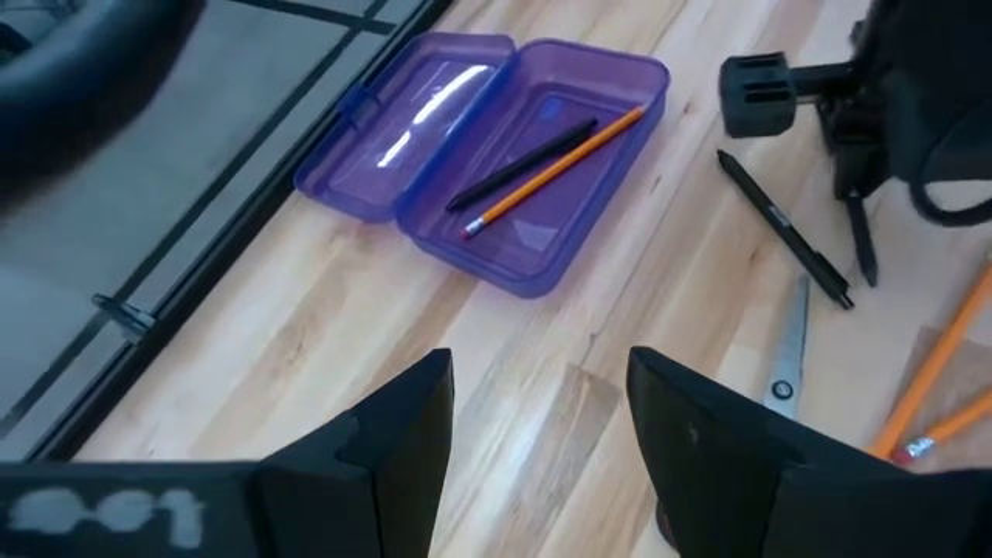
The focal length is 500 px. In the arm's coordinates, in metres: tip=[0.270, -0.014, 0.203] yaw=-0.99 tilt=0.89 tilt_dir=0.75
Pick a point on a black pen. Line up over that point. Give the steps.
Black pen: at (533, 163)
Spot straight below the gripper: (593, 498)
Gap right in the image ≈ -0.025 m
Gap up in the image ≈ 0.256 m
Image right, in the arm's axes = (cos(yaw), sin(yaw)) = (cos(-0.99), sin(-0.99)) = (0.549, -0.836)
Image up, in the arm's axes = (-sin(yaw), cos(yaw)) = (0.836, 0.549)
Move = gap right · image right + gap up · image up = -0.025 · (0.549, -0.836) + 0.256 · (0.836, 0.549) = (0.200, 0.161) m
New position = tip + move = (0.270, -0.014) + (0.200, 0.161) = (0.470, 0.147) m
Length of the move = √(0.200² + 0.161²) = 0.257 m
Lined up to begin with (within 0.02 m)? 0.257 ≥ 0.02, so no
